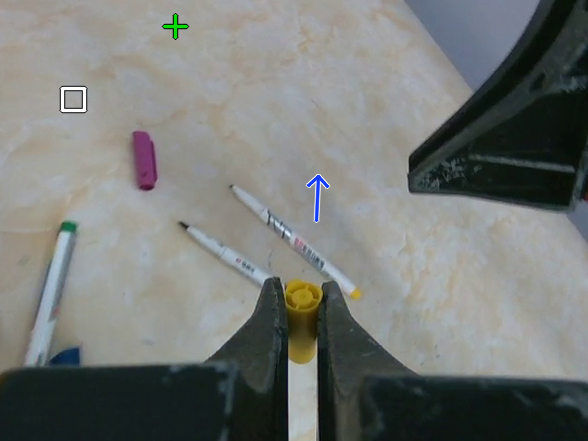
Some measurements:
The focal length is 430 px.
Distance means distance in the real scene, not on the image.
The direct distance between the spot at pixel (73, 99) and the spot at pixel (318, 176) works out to 20 cm.
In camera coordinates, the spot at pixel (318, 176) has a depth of 37 cm.
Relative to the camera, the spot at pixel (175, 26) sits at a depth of 37 cm.
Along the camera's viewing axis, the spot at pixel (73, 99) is 30 cm out.
